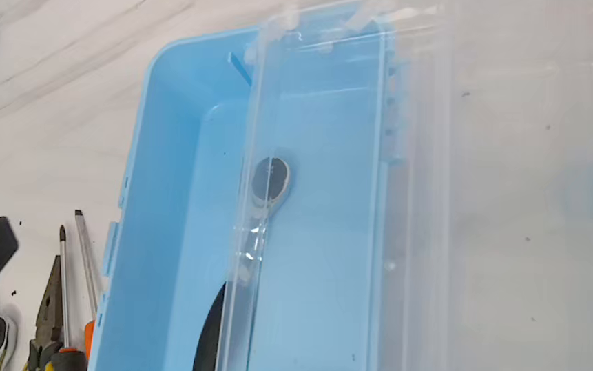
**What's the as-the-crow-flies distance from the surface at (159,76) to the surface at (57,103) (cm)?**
approximately 19.2 cm

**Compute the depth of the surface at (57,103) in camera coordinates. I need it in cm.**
approximately 42.7 cm

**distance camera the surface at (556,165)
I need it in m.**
approximately 0.282 m

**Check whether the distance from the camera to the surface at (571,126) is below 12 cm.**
no

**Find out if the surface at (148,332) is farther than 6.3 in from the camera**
yes

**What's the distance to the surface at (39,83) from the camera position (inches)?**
approximately 17.6 in

